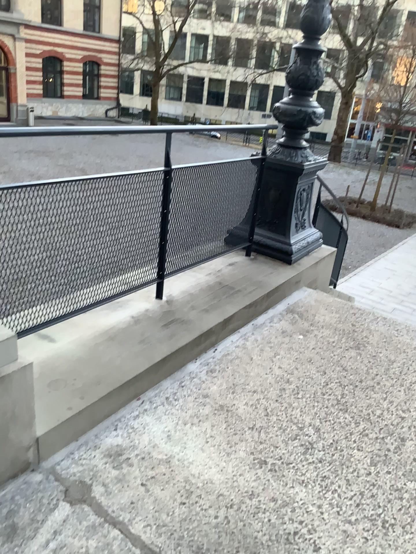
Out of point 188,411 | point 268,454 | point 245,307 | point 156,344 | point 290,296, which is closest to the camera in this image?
point 268,454

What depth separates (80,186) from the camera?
209 cm

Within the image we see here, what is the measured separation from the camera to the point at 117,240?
239 centimetres

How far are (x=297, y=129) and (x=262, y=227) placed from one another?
0.78 m

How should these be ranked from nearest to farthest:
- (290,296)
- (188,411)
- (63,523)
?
(63,523) → (188,411) → (290,296)

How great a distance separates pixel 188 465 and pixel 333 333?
1516 mm

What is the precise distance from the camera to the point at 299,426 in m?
2.12

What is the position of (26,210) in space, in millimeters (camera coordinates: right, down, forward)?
(-740, -250, 1874)

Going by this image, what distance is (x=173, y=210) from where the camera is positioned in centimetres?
271

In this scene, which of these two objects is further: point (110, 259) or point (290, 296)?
point (290, 296)

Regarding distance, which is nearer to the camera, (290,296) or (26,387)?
(26,387)

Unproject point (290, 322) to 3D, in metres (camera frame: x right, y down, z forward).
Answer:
(0.56, 0.35, 3.07)

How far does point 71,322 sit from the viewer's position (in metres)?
2.41

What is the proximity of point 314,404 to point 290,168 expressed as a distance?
6.41ft

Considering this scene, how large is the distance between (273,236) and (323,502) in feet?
7.21

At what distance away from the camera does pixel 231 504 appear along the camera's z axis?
1.68m

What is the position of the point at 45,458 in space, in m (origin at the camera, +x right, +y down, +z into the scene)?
(-0.62, 0.72, 1.77)

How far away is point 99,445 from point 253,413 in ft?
2.37

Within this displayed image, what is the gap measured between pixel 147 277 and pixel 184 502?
1356mm

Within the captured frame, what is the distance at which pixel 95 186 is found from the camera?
2168 mm

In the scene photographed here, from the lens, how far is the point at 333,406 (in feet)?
7.47

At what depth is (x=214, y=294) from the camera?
298 cm

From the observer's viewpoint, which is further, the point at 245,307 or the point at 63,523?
the point at 245,307
